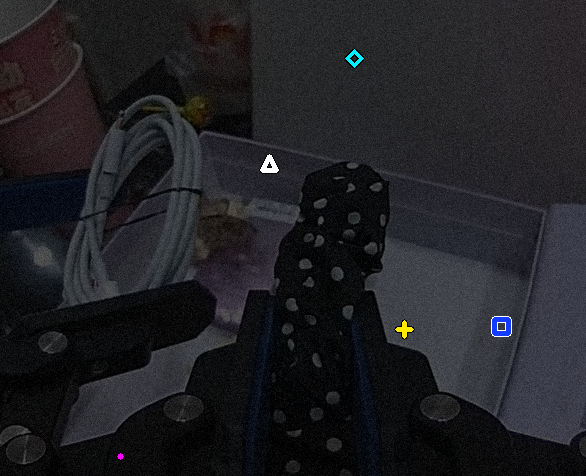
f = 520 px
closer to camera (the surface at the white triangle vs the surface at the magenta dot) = the surface at the magenta dot
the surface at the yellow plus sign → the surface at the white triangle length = 130mm
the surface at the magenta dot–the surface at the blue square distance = 246mm
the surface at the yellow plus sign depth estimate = 283mm
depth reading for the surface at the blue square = 271mm
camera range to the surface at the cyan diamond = 297mm
